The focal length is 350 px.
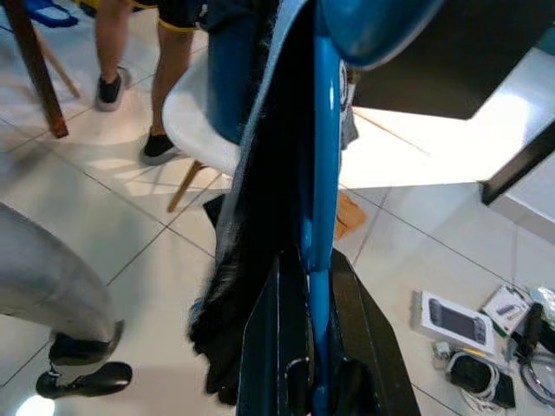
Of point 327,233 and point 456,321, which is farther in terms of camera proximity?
point 456,321

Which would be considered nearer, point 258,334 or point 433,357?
point 258,334

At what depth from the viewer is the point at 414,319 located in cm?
104.5

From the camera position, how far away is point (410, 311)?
1066 millimetres

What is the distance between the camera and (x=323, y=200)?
0.070 meters

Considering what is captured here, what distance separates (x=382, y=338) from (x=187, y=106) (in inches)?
34.60

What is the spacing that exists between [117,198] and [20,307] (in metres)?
0.732

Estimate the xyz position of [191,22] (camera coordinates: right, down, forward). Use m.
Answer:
(-0.218, -0.462, 0.880)

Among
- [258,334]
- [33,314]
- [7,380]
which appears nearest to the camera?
[258,334]

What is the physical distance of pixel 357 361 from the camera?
65 millimetres

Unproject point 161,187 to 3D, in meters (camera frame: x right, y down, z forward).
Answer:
(-0.384, -0.056, 1.162)

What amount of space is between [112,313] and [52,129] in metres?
0.918

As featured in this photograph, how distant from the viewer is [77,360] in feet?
1.753

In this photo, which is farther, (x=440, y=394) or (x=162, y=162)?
(x=162, y=162)

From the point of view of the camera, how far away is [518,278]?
4.026ft

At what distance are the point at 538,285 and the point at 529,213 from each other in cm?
28.3

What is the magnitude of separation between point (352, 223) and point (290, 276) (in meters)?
1.153

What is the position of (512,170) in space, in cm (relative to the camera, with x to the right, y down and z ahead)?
(89.9, -13.0, 132.5)

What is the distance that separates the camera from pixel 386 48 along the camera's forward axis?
6.1cm

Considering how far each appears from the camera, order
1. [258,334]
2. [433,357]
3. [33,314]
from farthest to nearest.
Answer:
[433,357], [33,314], [258,334]

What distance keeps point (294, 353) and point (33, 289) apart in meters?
0.444

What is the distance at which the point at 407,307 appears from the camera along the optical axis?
1074 millimetres

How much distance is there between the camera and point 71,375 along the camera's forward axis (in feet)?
2.026
